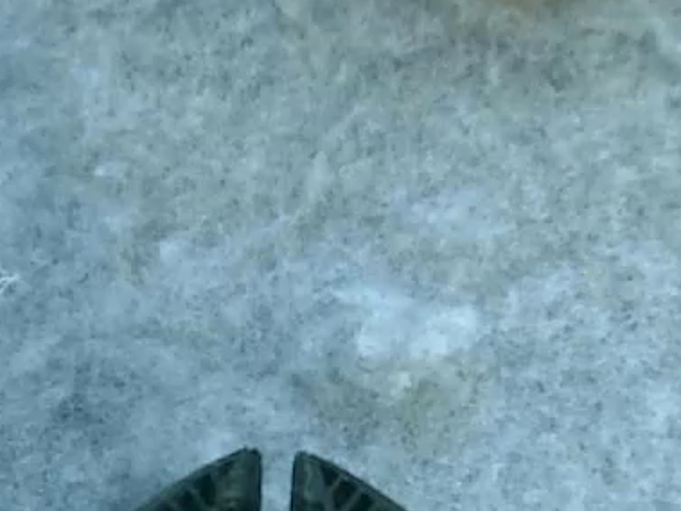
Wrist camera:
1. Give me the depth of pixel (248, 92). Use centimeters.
15
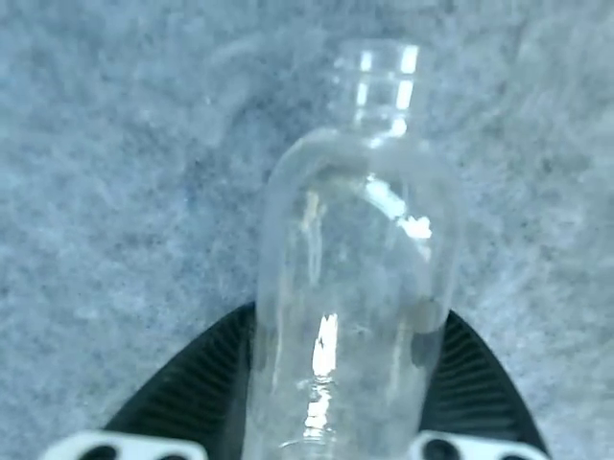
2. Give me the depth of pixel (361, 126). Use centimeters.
10
